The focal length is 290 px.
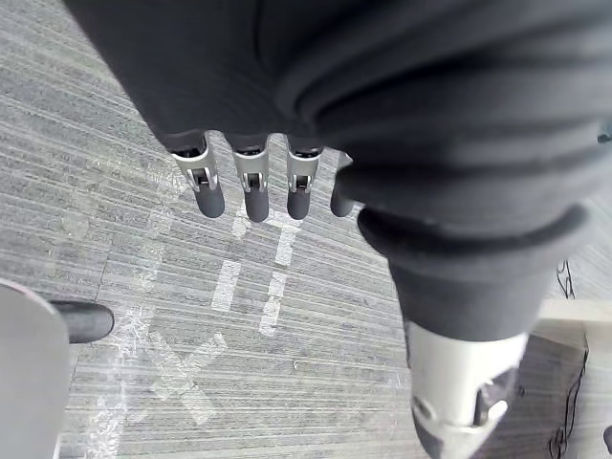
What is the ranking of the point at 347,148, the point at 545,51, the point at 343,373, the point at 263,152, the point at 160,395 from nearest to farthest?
the point at 545,51, the point at 347,148, the point at 263,152, the point at 160,395, the point at 343,373

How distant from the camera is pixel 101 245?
498 mm

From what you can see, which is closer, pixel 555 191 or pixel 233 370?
pixel 555 191

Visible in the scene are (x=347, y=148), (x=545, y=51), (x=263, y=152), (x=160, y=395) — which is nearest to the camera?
(x=545, y=51)

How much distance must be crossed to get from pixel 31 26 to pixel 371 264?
0.82 m

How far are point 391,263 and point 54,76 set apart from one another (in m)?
0.68

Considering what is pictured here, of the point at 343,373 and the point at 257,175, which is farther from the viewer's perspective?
the point at 343,373

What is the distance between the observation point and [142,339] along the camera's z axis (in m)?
0.52

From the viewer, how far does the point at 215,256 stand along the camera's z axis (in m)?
0.58

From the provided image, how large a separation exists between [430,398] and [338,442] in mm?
777

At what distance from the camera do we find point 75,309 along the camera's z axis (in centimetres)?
46.1

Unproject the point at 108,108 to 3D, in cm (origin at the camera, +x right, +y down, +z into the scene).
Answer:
(-36.5, -22.8, 51.4)

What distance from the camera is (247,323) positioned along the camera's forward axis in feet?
1.98

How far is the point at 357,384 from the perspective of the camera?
743mm

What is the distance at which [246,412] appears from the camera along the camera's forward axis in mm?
595

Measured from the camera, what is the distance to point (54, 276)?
469mm

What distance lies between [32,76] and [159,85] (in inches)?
24.70

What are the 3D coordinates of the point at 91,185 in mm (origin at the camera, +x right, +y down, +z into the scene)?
(-382, -88, 497)

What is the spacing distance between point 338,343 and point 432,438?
0.66 m

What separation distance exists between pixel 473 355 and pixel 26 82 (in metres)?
0.71

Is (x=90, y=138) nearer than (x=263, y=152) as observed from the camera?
No

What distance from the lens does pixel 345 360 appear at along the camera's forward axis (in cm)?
72.6

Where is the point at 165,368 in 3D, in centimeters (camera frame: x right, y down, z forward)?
(-27.2, 24.1, 53.1)
